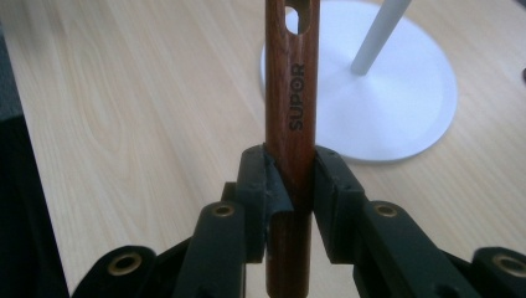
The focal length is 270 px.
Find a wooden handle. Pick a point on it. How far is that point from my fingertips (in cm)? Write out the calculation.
Where the fingertips would meet: at (283, 169), depth ≈ 11.2 cm
Wooden handle: at (290, 47), depth ≈ 8.7 cm
Forward = object depth − fingertip depth = 8.7 − 11.2 = -2.5 cm
Right of the fingertips ≈ 0.0 cm
Down from the fingertips ≈ -4.1 cm
Straight-line distance = √(forward² + right² + down²) = √((-2.5)² + 0.0² + (-4.1)²) = 4.8 cm
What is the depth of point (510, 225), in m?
0.24
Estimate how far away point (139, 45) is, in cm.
28.8
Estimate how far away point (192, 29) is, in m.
0.30
